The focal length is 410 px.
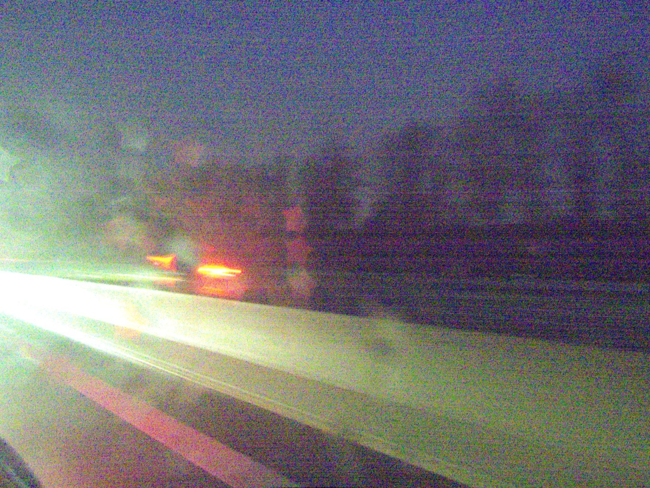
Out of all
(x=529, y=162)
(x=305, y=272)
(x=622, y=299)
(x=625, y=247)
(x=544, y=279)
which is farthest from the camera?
(x=305, y=272)

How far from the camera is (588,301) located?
2468 cm

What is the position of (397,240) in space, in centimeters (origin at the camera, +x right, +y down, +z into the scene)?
(759, -36, 4239)

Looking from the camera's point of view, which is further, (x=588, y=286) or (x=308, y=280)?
(x=308, y=280)

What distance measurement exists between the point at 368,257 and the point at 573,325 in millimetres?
29191

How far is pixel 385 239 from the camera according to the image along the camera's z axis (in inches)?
1716

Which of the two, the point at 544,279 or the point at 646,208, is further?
the point at 646,208

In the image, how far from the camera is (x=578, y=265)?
28.5 m

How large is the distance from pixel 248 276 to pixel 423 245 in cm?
1976

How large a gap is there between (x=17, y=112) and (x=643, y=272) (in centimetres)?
3256

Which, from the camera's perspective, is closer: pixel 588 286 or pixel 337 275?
pixel 588 286

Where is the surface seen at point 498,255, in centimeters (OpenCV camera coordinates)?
(1338, 86, 3154)

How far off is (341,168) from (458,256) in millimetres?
18956

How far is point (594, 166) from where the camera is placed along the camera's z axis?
33.9 m

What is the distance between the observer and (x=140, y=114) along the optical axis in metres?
1.53

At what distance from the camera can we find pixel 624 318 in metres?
14.3

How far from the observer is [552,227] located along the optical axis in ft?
108

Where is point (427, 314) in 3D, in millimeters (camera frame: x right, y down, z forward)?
(3561, 2372, 14213)

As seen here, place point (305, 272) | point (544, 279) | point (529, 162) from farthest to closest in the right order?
point (305, 272) → point (529, 162) → point (544, 279)

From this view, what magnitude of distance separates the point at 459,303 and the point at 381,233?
88.9 feet

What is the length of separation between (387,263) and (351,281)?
4.21 metres

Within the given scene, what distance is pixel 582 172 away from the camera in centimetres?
3999

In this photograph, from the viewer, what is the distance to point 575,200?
133 feet
